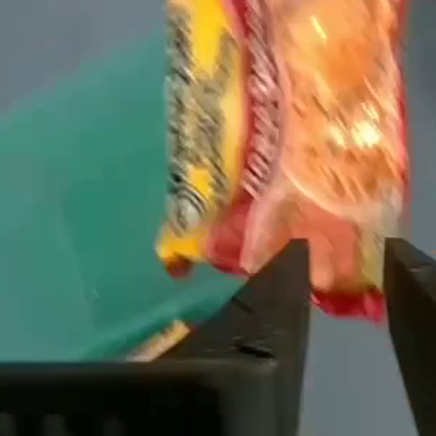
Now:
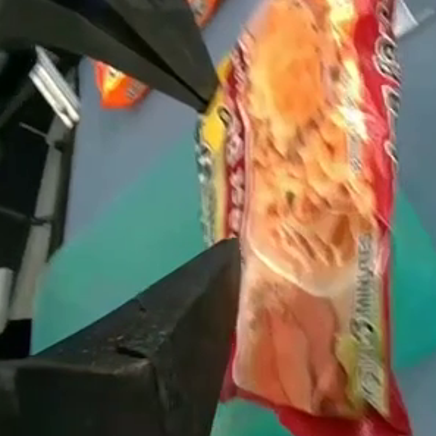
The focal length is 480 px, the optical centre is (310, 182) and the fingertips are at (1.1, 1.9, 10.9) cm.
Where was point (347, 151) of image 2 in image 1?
[383, 123]
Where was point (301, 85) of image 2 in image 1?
[349, 62]
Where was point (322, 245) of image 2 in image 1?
[354, 185]
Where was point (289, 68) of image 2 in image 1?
[340, 43]
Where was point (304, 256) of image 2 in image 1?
[337, 190]
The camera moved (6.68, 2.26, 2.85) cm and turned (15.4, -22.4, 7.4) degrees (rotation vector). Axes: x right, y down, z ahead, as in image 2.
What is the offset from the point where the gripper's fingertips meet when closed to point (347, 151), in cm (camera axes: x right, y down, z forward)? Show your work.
Same point in image 1: (383, 123)
Lens distortion: small
Without the rotation = (383, 123) rotated by (-15.4, 22.4, -7.4) degrees = (599, 231)
Disparity in x = 599 - 347 = 252 px
Pixels from centre = 599 - 310 = 289 px
Depth = (focal length * move right - pixels from centre * move ahead) / disparity = (480 * 6.68 - 289 * 2.85) / 252 = (3206.4 - 823.65) / 252 = 2382.75 / 252 = 9.5 cm
Right of the camera = (x - centre x) * depth / focal length = (347 - 310) * 9.5 / 480 = 0.7 cm
Down from the camera = (y - centre y) * depth / focal length = (151 - 182) * 9.5 / 480 = -0.6 cm
Offset = (right, down, depth) - fingertips = (0.7, -0.6, 9.5) - (1.1, 1.9, 10.9) = (-0.4, -2.5, -1.4) cm
If I closed now, would that point be between the fingertips? no
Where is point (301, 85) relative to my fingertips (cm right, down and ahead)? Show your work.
Same point in image 1: (349, 62)
Lens distortion: small
Without the rotation = (349, 62) rotated by (-15.4, 22.4, -7.4) degrees = (541, 172)
Disparity in x = 541 - 301 = 240 px
Pixels from centre = 541 - 310 = 231 px
Depth = (focal length * move right - pixels from centre * move ahead) / disparity = (480 * 6.68 - 231 * 2.85) / 240 = (3206.4 - 658.35) / 240 = 2548.05 / 240 = 10.6 cm
Right of the camera = (x - centre x) * depth / focal length = (301 - 310) * 10.6 / 480 = -0.2 cm
Down from the camera = (y - centre y) * depth / focal length = (85 - 182) * 10.6 / 480 = -2.1 cm
Offset = (right, down, depth) - fingertips = (-0.2, -2.1, 10.6) - (1.1, 1.9, 10.9) = (-1.3, -4.0, -0.3) cm
If I closed now, would that point be between the fingertips? no
